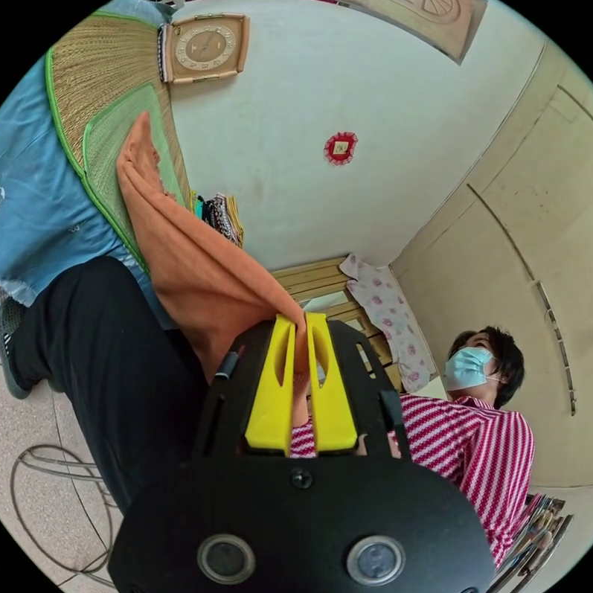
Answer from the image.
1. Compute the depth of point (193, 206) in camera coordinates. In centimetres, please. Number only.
139.8
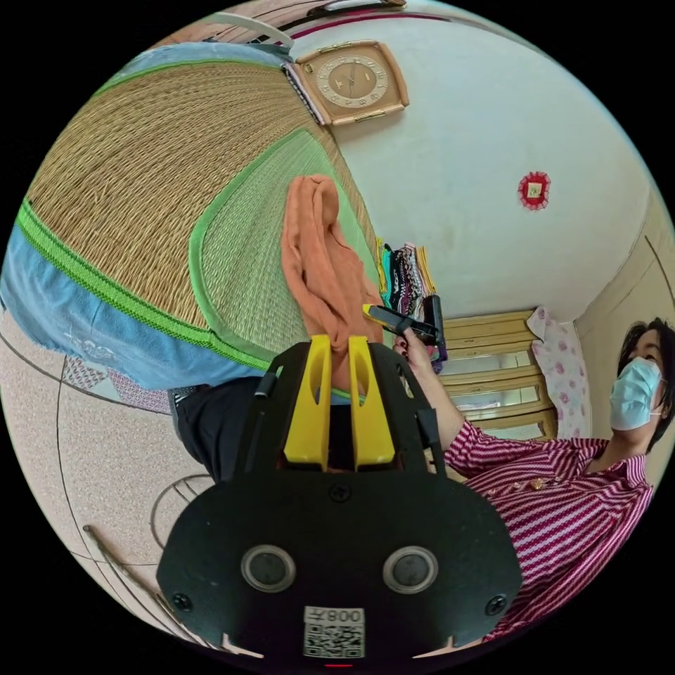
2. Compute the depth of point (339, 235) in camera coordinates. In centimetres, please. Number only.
54.7
